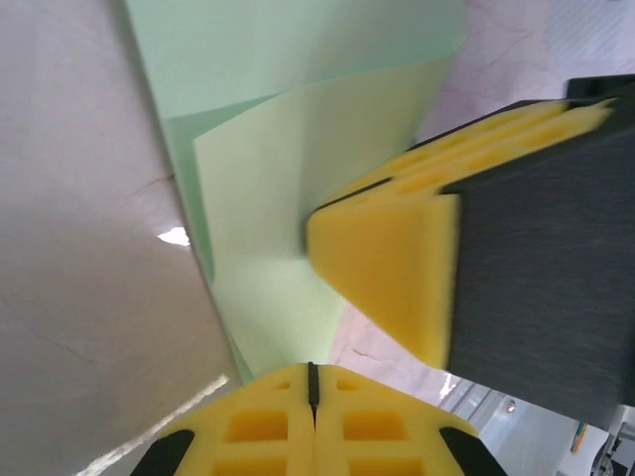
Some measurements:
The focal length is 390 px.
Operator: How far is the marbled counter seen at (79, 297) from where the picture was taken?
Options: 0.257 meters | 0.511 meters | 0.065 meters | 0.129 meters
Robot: 0.065 meters
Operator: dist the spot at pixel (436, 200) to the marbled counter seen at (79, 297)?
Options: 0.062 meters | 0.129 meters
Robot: 0.062 meters
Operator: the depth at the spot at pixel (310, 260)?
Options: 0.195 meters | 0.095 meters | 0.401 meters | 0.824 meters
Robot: 0.095 meters
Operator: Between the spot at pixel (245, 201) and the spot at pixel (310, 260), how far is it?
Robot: 0.023 meters.
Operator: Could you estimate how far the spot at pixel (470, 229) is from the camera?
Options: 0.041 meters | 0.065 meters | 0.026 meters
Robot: 0.065 meters
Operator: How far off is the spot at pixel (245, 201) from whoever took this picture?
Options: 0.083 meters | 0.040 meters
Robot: 0.083 meters
